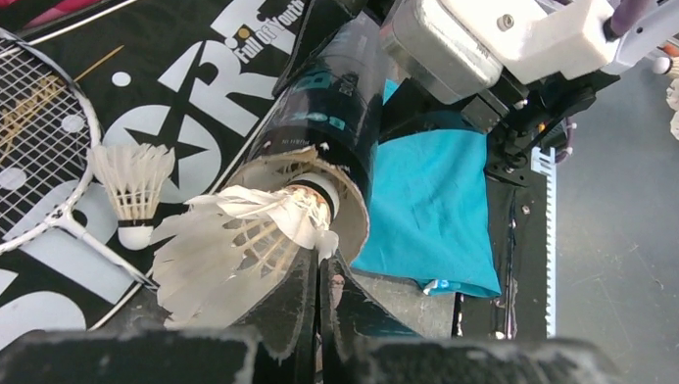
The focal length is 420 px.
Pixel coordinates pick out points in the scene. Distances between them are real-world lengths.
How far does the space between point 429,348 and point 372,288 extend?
1.322 ft

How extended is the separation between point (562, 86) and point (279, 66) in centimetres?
30.1

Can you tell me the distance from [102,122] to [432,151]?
1.108ft

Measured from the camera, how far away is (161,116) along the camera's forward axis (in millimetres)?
396

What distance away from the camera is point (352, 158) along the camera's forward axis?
186 millimetres

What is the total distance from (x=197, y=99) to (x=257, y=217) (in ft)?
1.006

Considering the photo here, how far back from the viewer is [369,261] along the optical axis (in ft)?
1.366

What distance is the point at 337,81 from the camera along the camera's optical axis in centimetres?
23.8

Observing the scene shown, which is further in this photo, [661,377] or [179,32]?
[661,377]

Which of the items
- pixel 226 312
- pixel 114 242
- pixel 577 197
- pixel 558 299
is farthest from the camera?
pixel 577 197

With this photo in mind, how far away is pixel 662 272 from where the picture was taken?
58.1 centimetres

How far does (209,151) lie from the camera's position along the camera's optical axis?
399 mm

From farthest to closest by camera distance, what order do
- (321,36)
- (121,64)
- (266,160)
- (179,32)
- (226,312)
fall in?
(179,32) > (121,64) > (321,36) > (266,160) > (226,312)

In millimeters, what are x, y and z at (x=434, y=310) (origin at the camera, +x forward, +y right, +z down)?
(442, 99, 123)

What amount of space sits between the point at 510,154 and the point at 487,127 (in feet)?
1.116

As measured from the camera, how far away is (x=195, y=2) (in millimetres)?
456

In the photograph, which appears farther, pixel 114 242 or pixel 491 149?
pixel 491 149

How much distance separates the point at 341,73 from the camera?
24.9cm

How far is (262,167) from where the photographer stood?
17.7 centimetres

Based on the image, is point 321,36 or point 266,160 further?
point 321,36

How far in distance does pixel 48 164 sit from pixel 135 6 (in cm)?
19.1

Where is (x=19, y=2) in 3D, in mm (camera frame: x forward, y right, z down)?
(373, -290, -172)

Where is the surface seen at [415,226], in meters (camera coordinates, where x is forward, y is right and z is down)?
(0.438, 0.078, 0.036)
